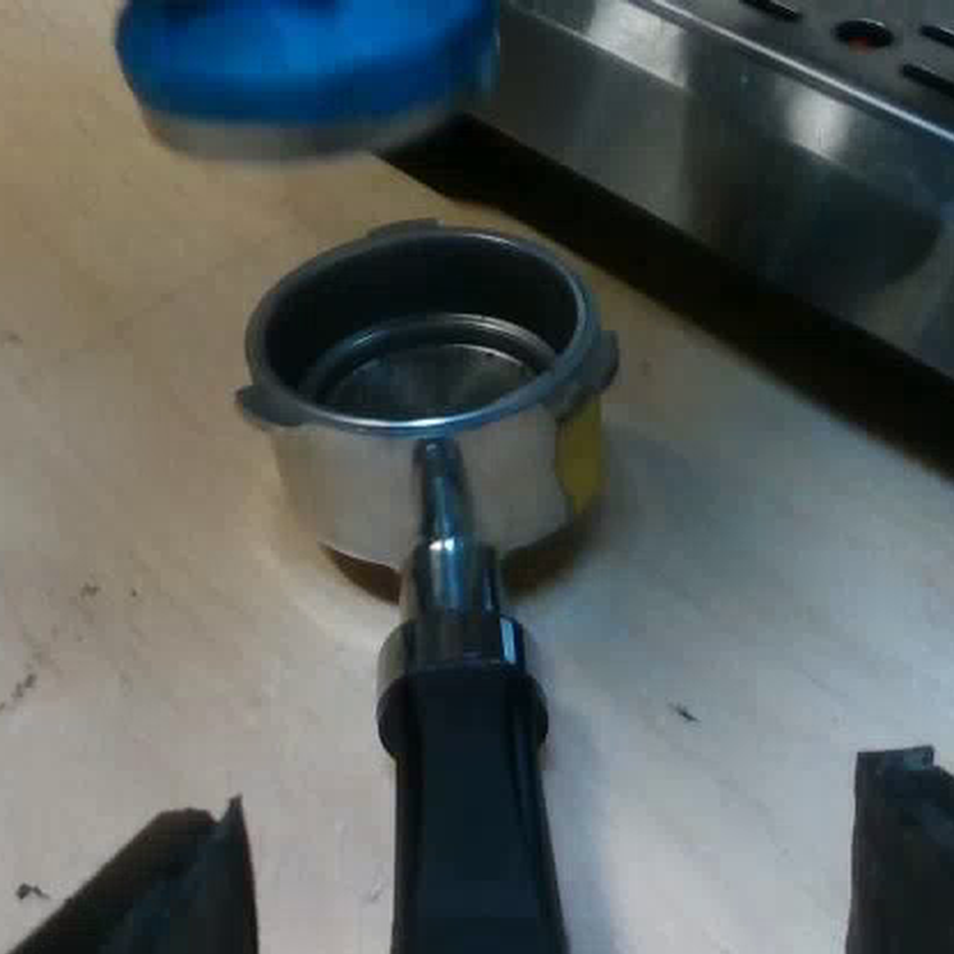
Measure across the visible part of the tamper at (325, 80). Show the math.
Actual span: about 4.7 cm
Edge pixels: (124, 80), (491, 80)
Span in the image = 491 - 124 = 367 px
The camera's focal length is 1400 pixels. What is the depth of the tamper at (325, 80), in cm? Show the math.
Distance from the camera = focal length * actual span / span in the image = 1400 * 4.7 / 367 = 17.9 cm
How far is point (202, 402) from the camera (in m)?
0.279
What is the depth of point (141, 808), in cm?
21.9
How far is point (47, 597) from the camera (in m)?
0.246
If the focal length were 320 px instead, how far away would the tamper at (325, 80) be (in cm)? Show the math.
Distance from the camera = focal length * actual span / span in the image = 320 * 4.7 / 367 = 4.1 cm
